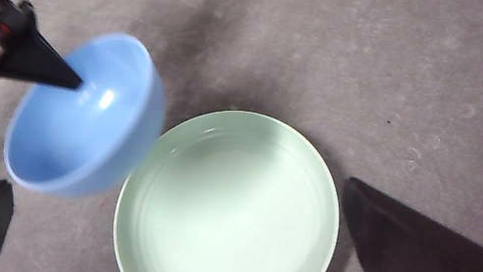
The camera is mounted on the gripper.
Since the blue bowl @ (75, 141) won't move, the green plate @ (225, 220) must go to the left in the image to meet it.
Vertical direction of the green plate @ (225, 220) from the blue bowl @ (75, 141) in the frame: down
